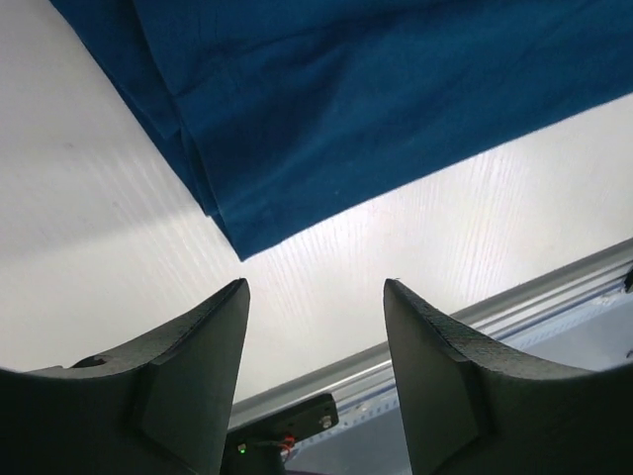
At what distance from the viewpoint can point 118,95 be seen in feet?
0.498

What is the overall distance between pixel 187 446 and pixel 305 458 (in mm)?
473

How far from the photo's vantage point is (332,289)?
11.11 inches

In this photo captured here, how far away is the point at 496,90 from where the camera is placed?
21.2 centimetres

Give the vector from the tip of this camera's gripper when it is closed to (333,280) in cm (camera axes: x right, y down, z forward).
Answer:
(1.5, 0.8, 12.6)

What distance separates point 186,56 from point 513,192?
23.6 centimetres

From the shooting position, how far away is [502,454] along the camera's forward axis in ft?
0.198

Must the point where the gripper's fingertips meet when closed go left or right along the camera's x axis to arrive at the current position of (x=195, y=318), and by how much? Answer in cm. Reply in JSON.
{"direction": "left", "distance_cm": 3.0}

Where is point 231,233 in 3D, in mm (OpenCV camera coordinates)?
(-45, -6, 213)

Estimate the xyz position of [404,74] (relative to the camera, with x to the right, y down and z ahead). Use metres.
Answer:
(0.043, -0.081, 0.186)

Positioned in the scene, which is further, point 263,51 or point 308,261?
point 308,261

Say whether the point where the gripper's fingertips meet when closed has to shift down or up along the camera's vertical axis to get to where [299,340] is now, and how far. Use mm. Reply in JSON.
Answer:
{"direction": "down", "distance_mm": 59}

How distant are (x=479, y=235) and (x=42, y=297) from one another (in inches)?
11.33

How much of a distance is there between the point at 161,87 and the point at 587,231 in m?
0.381

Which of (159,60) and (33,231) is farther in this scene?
(33,231)

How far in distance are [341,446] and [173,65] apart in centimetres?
50.6

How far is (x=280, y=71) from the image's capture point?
0.541ft

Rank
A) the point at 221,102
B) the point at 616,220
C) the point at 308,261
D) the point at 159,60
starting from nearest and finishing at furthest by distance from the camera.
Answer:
the point at 159,60 < the point at 221,102 < the point at 308,261 < the point at 616,220

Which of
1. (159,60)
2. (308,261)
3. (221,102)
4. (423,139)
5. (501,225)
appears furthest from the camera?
(501,225)

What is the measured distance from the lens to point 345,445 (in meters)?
0.519

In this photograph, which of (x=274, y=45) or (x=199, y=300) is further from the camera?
(x=199, y=300)

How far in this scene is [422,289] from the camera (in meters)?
0.326

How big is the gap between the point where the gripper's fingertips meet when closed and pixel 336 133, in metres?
0.087

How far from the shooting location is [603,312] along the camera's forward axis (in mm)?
519

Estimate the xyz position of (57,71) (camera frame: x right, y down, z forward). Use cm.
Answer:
(-9.2, -6.2, 14.0)

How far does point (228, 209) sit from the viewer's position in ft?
0.657

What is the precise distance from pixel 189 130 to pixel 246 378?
22.2cm
